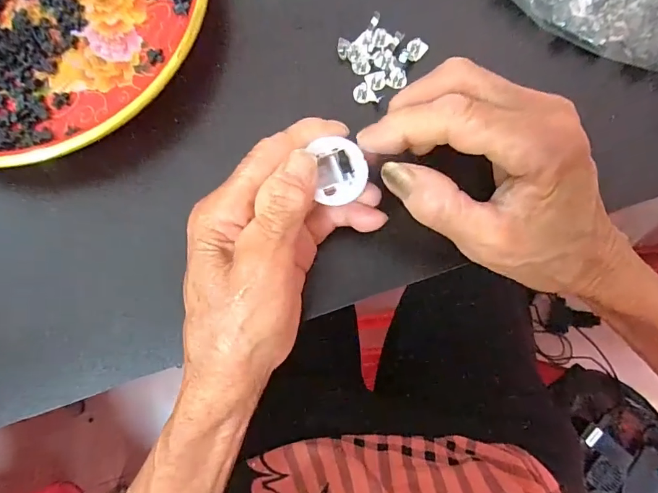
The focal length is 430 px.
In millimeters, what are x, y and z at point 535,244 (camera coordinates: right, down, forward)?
(89, -1, 184)

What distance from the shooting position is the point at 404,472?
0.31 m

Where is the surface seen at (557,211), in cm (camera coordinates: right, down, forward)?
(9.5, -1.5, 17.8)

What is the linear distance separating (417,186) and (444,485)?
0.23 meters

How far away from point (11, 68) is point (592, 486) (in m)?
0.74

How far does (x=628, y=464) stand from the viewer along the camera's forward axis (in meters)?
0.59

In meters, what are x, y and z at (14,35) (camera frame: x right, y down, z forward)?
(-0.185, -0.125, 0.256)

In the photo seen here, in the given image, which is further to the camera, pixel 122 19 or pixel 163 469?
pixel 122 19

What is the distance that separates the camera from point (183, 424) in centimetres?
20.0

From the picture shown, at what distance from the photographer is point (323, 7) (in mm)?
293

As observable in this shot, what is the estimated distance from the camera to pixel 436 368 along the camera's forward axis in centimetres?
51.3

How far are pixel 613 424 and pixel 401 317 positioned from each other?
1.222ft

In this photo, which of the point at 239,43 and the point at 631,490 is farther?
the point at 631,490

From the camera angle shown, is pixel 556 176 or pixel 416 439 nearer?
pixel 556 176

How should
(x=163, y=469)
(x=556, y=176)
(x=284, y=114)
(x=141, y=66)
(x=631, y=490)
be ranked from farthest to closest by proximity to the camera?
(x=631, y=490) → (x=284, y=114) → (x=141, y=66) → (x=163, y=469) → (x=556, y=176)

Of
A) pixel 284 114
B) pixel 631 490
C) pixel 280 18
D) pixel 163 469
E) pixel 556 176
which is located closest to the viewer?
pixel 556 176

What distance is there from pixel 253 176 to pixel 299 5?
16.4 centimetres

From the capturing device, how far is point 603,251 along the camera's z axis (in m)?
0.19

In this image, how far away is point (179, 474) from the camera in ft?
0.69

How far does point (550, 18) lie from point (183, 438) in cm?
31.2

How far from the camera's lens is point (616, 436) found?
61.2 centimetres

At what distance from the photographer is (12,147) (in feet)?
0.80

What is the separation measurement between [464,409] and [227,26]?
0.46m
